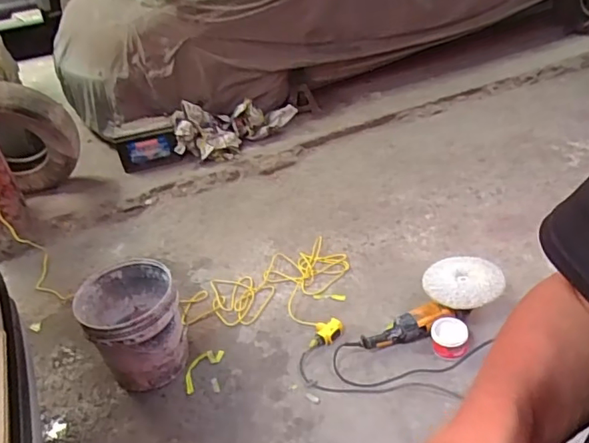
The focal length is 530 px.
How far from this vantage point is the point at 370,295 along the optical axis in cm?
186.6

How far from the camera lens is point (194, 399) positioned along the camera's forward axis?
1.599 m

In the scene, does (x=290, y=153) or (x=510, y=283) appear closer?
(x=510, y=283)

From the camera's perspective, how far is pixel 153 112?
263.9 cm

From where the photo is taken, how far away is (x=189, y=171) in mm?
2501

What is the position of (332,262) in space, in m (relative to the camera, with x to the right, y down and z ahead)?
(0.142, 0.155, 2.014)

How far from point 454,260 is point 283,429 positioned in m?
0.744

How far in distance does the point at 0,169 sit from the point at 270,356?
1.251 meters

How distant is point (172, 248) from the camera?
86.18 inches

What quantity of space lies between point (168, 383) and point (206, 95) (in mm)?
1509

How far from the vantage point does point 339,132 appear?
276.0 centimetres

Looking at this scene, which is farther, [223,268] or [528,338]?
[223,268]

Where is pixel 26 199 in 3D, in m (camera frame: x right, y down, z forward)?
(-1.138, -0.092, 2.271)

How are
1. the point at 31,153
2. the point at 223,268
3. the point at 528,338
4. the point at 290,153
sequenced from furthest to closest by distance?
the point at 290,153, the point at 31,153, the point at 223,268, the point at 528,338

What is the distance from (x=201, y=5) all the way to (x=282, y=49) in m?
0.508

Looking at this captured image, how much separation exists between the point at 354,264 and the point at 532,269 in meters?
0.619

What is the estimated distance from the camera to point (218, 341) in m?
1.775

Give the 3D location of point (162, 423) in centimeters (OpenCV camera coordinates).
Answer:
(-38.5, 58.6, 155.2)

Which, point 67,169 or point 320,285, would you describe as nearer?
point 320,285

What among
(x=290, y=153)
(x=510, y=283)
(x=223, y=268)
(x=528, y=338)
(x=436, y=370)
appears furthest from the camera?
(x=290, y=153)

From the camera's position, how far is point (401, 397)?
1.537 meters

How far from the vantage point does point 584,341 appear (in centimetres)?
33.8

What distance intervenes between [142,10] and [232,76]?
493 millimetres
